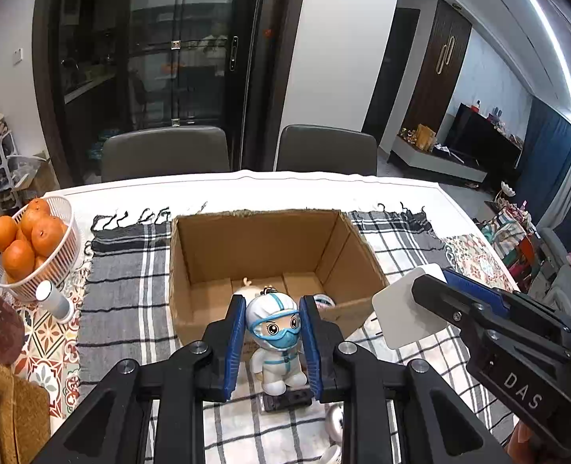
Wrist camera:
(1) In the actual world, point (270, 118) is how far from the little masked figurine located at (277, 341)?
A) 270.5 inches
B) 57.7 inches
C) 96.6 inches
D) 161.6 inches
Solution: B) 57.7 inches
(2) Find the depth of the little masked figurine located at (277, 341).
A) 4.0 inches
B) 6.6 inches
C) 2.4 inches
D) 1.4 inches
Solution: A) 4.0 inches
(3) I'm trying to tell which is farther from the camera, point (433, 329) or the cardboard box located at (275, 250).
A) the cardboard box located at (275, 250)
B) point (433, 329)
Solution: A) the cardboard box located at (275, 250)
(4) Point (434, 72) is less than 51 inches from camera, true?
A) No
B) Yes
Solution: A) No
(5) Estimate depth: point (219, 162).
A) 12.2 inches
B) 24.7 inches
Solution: B) 24.7 inches
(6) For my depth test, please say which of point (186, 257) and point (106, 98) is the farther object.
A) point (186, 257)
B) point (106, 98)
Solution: B) point (106, 98)
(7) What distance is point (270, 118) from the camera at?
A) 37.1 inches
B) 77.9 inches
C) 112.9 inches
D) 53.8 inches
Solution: D) 53.8 inches
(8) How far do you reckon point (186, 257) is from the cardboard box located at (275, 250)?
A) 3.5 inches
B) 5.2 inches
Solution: B) 5.2 inches
